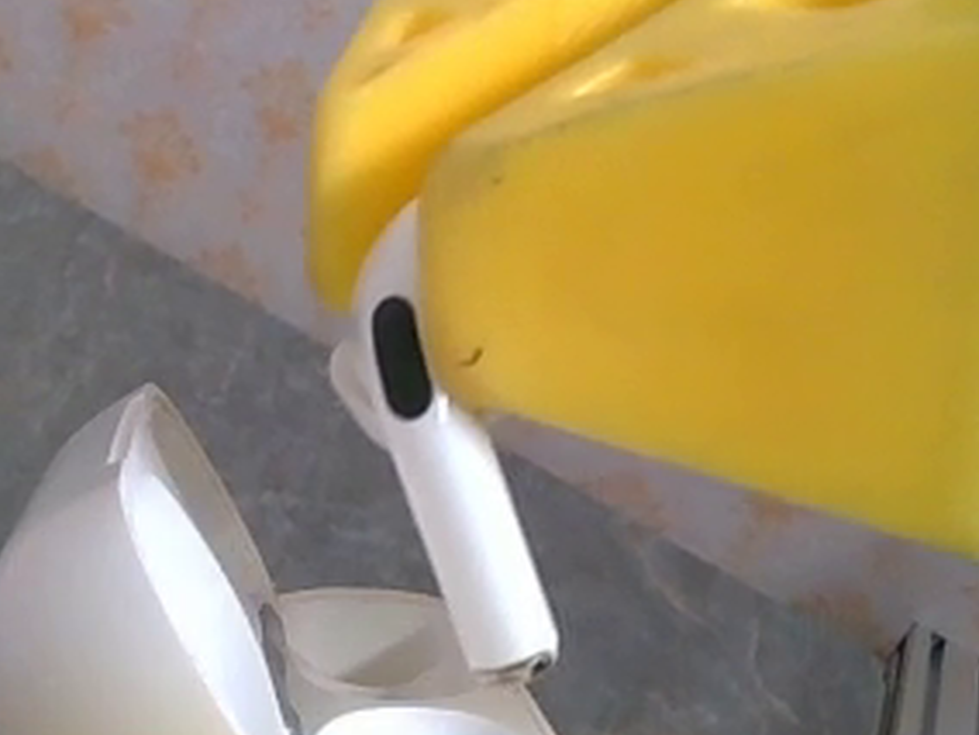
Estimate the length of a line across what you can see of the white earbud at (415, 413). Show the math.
Actual size ~ 2.8 cm
Edges: (364, 263), (504, 675)
Apparent size = sqrt((504 - 364)**2 + (675 - 263)**2) = 435 px
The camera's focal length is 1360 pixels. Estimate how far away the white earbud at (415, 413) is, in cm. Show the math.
Distance = focal length * actual size / apparent size = 1360 * 2.8 / 435 = 8.8 cm
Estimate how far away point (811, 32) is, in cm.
7.5
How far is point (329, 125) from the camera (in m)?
0.092
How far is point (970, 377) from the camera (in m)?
0.075
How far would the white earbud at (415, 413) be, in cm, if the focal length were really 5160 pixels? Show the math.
Distance = focal length * actual size / apparent size = 5160 * 2.8 / 435 = 33.2 cm
